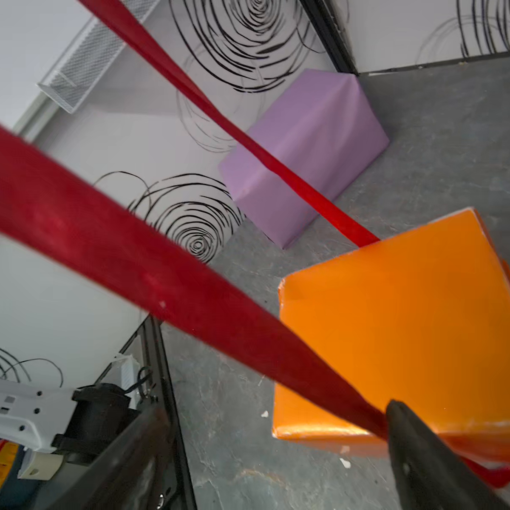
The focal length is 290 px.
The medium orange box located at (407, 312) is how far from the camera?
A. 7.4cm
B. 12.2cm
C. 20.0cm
C. 20.0cm

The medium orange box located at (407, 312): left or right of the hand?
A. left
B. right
B. right

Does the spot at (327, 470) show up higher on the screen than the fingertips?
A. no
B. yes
A. no

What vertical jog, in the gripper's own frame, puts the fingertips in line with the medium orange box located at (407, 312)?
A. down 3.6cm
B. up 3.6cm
A. down 3.6cm

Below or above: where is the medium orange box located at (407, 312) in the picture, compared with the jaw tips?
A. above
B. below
A. above

